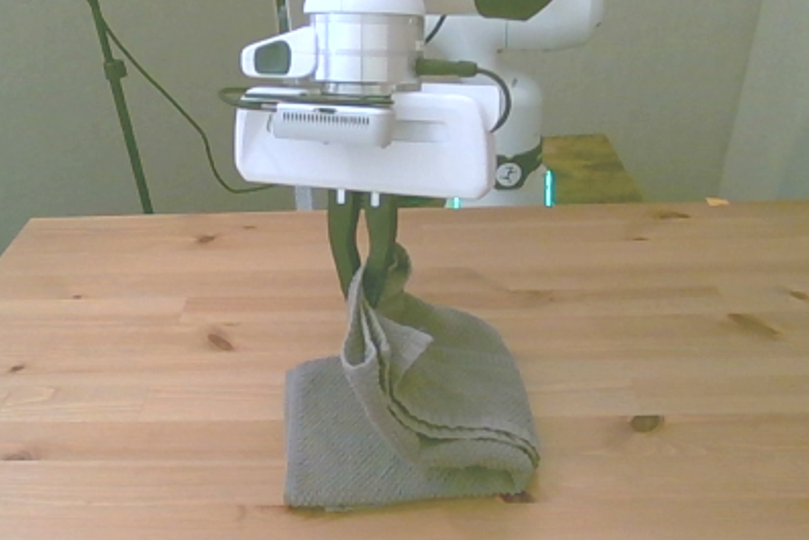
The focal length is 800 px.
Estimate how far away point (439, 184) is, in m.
0.57
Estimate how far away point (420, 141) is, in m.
0.57
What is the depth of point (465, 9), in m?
0.61
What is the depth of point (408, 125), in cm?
56.9
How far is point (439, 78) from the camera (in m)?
0.56
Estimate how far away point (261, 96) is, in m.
0.59
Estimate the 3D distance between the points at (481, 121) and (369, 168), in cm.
8.9
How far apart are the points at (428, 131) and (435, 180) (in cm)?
3.5
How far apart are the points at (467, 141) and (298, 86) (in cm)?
12.9
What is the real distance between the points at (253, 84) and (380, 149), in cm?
10.6
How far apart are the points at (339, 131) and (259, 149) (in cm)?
6.8
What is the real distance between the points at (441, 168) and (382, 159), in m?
0.04
